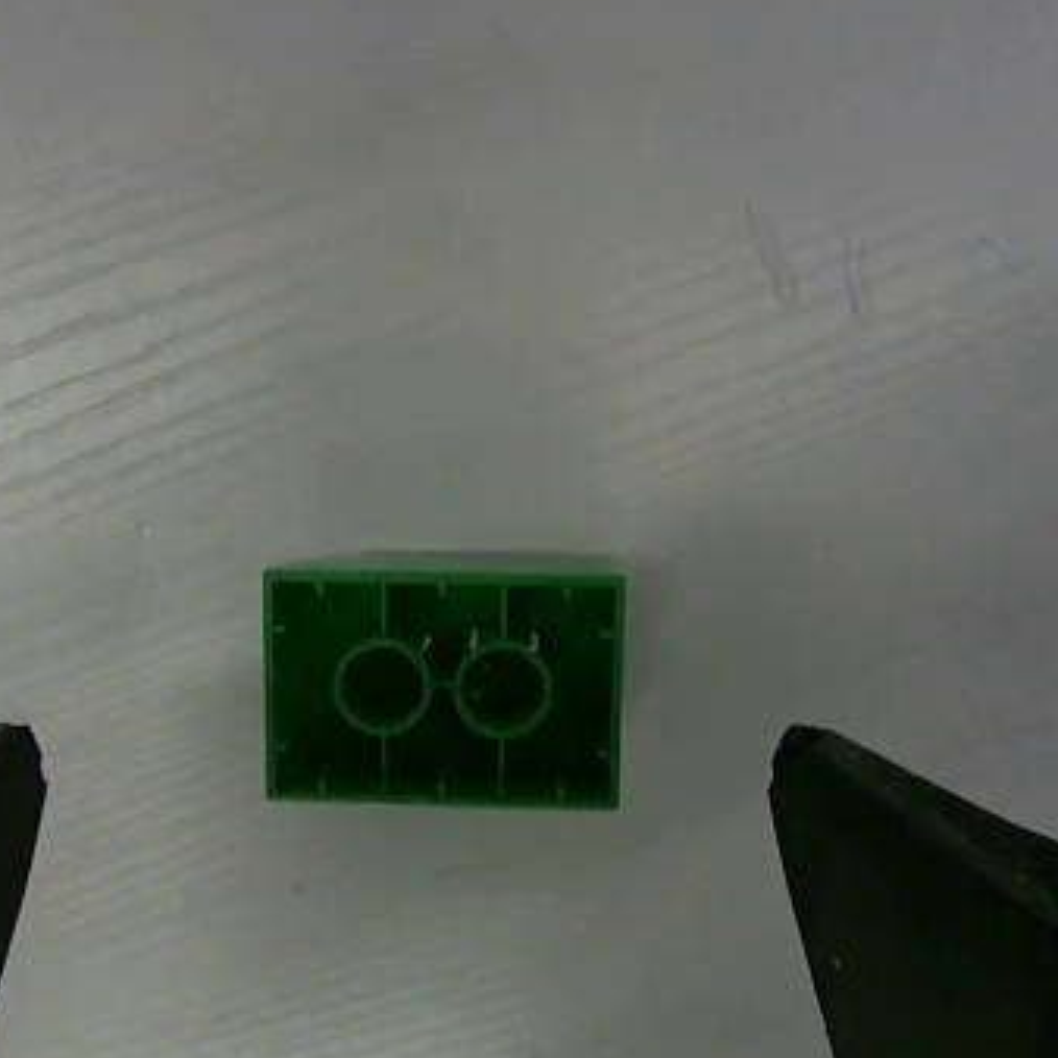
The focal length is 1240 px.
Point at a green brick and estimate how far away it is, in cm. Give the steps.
Pixel: (427, 680)
Edge pixels: (269, 677), (622, 684)
Size in the image = √((622 − 269)² + (684 − 677)²) = 353 px
Physical size ≈ 4.7 cm
Depth = focal length × physical size / size in the image = 1240 × 4.7 / 353 = 16.5 cm
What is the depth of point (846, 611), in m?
0.179
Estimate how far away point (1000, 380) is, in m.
0.172
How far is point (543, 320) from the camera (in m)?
0.175
